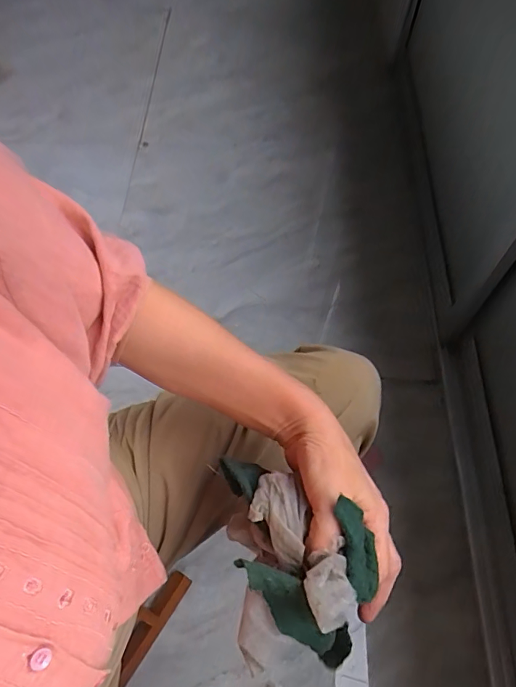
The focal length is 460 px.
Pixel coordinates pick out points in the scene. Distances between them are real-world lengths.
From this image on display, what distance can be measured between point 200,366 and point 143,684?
679 mm

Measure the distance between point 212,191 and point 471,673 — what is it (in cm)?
143.0

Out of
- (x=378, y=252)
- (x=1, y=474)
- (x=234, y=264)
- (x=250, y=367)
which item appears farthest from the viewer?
(x=378, y=252)

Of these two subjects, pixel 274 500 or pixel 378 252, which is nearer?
pixel 274 500

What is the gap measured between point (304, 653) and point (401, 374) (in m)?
0.68

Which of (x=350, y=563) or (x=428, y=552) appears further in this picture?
(x=428, y=552)

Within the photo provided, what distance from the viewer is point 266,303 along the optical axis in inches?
50.20

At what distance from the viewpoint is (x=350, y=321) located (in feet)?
4.16

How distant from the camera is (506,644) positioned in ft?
2.72

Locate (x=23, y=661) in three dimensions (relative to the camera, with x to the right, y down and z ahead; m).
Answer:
(-0.117, 0.158, 0.199)

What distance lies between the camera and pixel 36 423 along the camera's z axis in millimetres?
224

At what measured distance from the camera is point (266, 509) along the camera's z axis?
34.0 centimetres

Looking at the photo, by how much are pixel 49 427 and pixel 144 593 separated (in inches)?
9.28

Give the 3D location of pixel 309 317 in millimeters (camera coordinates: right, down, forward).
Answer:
(137, -62, 1256)

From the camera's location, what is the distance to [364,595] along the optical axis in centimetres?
31.6

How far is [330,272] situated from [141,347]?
104.8cm

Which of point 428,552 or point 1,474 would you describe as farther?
point 428,552

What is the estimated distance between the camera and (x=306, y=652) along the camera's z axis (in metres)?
0.74

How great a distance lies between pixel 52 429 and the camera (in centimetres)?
23.3

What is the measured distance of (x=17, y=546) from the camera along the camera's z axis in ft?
0.69

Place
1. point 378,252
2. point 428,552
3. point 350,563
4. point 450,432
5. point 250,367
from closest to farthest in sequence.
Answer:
point 350,563, point 250,367, point 428,552, point 450,432, point 378,252

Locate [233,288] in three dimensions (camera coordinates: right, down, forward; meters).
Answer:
(-0.071, -0.151, 1.338)

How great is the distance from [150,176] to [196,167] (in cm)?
16.9
